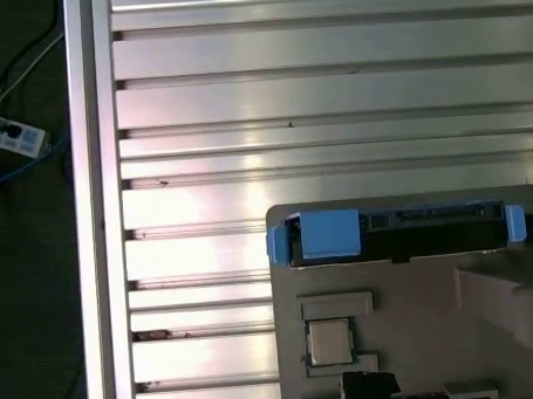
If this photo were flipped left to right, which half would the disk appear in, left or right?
Left.
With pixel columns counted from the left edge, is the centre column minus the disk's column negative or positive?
Negative.
